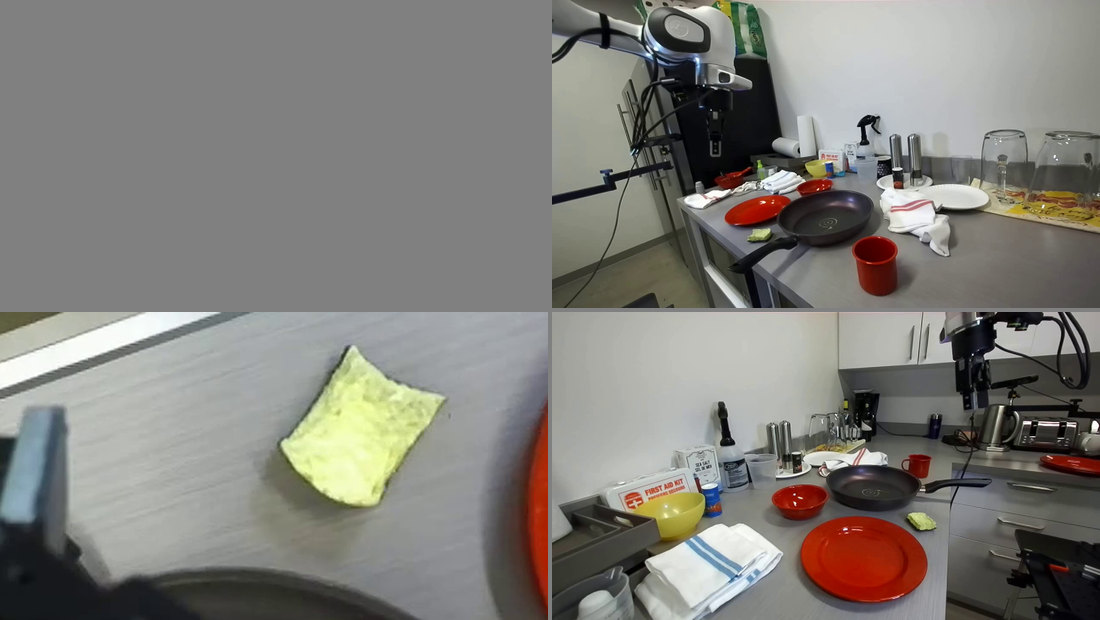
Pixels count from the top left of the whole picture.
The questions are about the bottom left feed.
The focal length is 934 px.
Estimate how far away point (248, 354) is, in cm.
45.4
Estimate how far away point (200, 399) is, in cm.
45.9
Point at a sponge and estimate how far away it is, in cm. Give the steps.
Location: (362, 429)
Endpoints: (316, 492), (390, 379)
Span in pixels = √((390 - 316)² + (492 - 379)²) = 135 px
Physical span ≈ 6.4 cm
Distance from the camera = focal length · physical span / span in pixels = 934 · 6.4 / 135 = 44.3 cm
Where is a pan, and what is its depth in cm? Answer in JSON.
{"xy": [285, 607], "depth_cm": 46.3}
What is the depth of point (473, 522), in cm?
45.5
